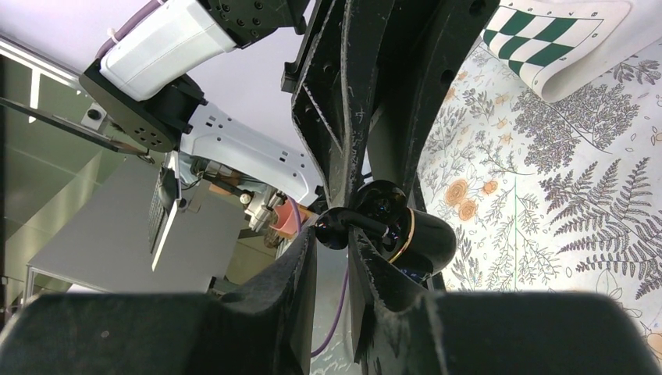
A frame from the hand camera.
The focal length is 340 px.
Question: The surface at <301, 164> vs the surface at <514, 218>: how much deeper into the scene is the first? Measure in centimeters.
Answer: The distance from the camera to the surface at <301, 164> minus the distance to the surface at <514, 218> comes out to 12.7 centimeters.

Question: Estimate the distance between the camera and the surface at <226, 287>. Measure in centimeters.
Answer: In this image, the depth of the surface at <226, 287> is roughly 230.5 centimeters.

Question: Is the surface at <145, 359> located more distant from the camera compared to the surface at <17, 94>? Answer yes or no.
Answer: No

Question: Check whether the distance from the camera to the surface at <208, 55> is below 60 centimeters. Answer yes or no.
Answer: Yes

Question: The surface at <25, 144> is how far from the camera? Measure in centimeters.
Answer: Measured from the camera, the surface at <25, 144> is 298.9 centimeters away.

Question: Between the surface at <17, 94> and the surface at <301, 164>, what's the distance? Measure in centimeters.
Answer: Between the surface at <17, 94> and the surface at <301, 164>, the distance is 321.8 centimeters.

